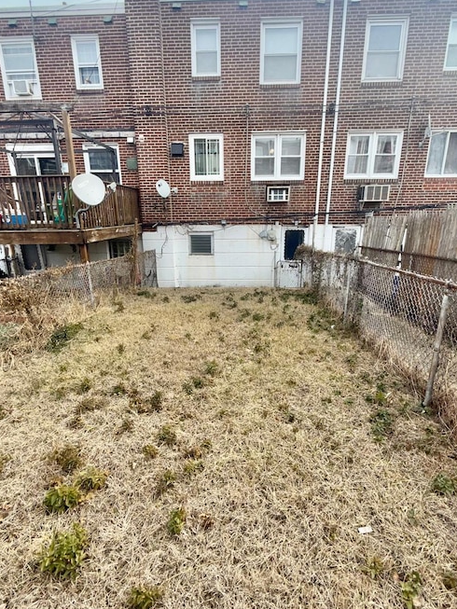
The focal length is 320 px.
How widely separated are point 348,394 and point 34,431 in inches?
135

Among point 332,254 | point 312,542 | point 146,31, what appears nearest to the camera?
point 312,542

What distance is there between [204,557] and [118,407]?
2005 mm

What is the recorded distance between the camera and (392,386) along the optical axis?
3.95 meters

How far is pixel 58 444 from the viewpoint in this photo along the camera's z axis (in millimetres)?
3002

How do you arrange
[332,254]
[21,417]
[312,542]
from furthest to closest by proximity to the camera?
[332,254], [21,417], [312,542]

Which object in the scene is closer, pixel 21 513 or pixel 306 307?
pixel 21 513

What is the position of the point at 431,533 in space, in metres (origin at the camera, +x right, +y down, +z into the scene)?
(1.34, 1.52, 2.08)

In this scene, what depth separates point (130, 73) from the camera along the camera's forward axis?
9324 millimetres

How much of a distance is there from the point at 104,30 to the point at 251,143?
5197mm

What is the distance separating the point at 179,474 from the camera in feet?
8.62

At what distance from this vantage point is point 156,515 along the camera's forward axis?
7.43 ft

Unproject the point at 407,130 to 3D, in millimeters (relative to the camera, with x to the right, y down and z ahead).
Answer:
(5198, -5064, 9265)

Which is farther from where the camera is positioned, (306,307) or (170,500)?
(306,307)

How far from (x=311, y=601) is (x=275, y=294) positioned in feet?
25.6

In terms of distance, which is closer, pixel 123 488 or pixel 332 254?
pixel 123 488

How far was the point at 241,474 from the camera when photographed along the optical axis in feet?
8.55

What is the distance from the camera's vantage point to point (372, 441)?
9.77ft

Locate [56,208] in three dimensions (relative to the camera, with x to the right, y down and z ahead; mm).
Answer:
(-3778, -2099, 7018)

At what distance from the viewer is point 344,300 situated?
6308 millimetres

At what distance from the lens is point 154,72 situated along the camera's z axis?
918 cm

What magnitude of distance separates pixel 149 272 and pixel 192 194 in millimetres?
2844

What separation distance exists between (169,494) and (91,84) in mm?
11398
